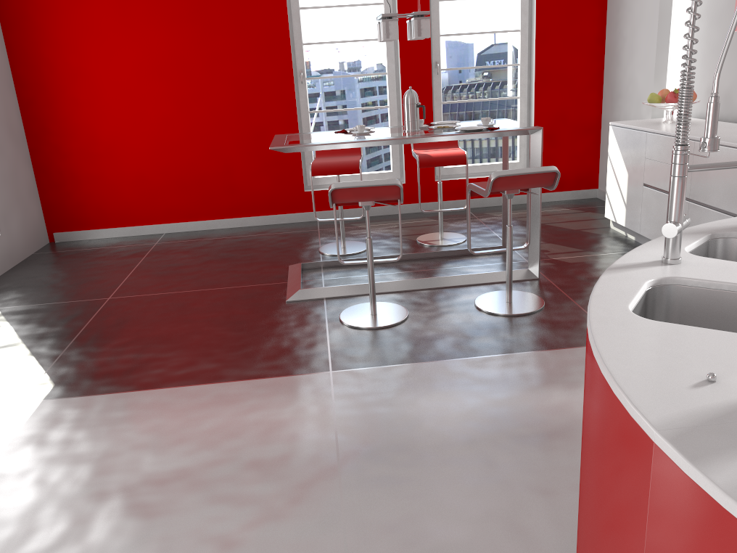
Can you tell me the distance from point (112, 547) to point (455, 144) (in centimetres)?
412

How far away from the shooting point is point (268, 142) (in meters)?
6.14

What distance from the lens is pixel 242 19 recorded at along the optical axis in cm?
579

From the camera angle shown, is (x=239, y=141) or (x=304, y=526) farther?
(x=239, y=141)

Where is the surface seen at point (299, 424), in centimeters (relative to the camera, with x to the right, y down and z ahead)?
(-30, 63, 275)

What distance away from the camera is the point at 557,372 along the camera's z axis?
9.98ft

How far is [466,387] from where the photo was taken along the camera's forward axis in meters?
2.96

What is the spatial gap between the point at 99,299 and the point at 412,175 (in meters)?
3.19

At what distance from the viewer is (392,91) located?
6212 millimetres

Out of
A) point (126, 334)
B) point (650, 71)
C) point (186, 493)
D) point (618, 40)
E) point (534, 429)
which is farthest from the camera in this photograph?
point (618, 40)

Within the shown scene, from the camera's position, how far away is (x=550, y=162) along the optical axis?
21.2 feet

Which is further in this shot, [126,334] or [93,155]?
[93,155]

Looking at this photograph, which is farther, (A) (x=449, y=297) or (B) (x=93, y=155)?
(B) (x=93, y=155)

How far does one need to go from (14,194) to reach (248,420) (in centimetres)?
403

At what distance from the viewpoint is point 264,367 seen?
329cm

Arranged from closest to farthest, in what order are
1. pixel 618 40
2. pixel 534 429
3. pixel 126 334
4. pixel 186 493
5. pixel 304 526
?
pixel 304 526
pixel 186 493
pixel 534 429
pixel 126 334
pixel 618 40

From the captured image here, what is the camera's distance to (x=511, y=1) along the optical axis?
19.9 ft

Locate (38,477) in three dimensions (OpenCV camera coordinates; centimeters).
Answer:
(-128, 78, 249)

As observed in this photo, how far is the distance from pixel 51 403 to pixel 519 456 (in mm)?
2180

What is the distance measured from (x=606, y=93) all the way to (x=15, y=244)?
5592 millimetres

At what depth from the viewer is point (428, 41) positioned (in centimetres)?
600

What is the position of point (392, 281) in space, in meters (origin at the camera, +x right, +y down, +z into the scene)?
(0.16, 0.04, 4.31)

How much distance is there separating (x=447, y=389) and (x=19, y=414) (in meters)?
1.99
